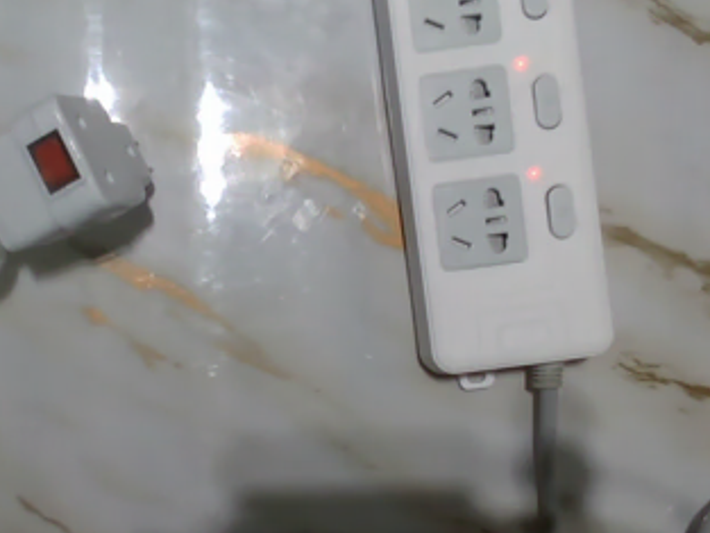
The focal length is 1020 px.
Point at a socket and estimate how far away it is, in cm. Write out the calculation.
Pixel: (466, 94)
Opposite edges: (422, 119), (509, 108)
Apparent size = sqrt((509 - 422)^2 + (119 - 108)^2) = 88 px
Physical size: about 3.4 cm
Distance from the camera = focal length * physical size / apparent size = 1020 * 3.4 / 88 = 39.4 cm
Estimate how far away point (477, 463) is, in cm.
42.6
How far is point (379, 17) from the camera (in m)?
0.410
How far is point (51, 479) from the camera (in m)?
0.425
